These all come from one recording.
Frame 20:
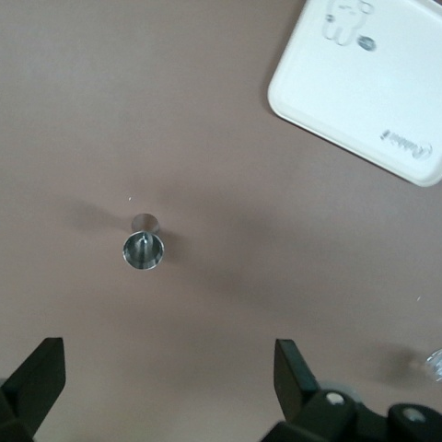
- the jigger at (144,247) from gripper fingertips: 26.8 centimeters
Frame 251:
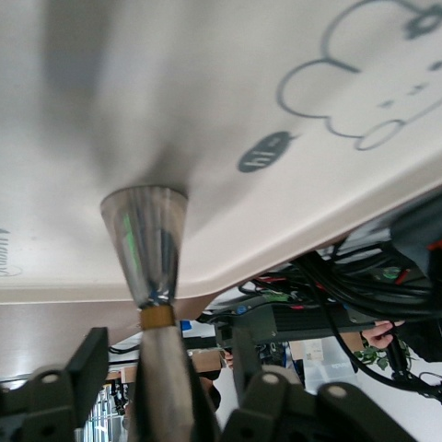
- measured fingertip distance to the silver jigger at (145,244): 5.7 centimeters
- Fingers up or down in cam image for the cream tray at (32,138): up
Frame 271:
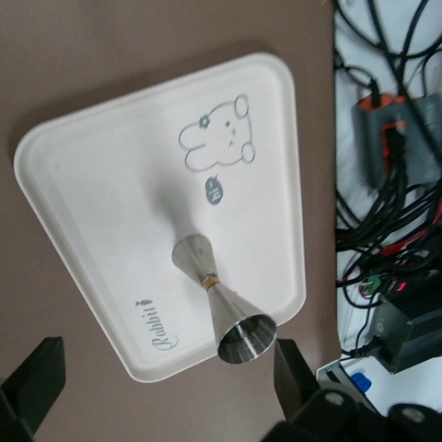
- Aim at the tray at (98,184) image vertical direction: up
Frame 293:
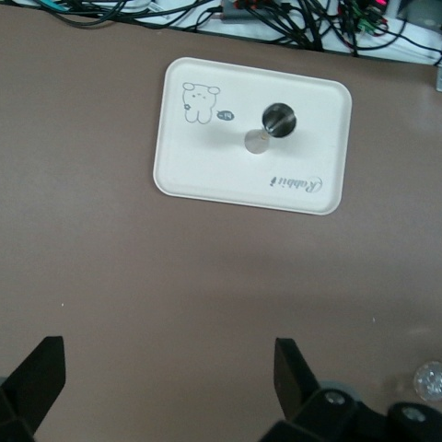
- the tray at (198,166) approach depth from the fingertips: 42.1 centimeters
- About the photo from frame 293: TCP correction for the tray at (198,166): 2.0 centimeters right, 12.0 centimeters up
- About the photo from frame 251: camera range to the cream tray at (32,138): 11.3 centimeters
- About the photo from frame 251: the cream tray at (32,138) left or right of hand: left
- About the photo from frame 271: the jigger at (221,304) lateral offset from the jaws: 3.2 centimeters right
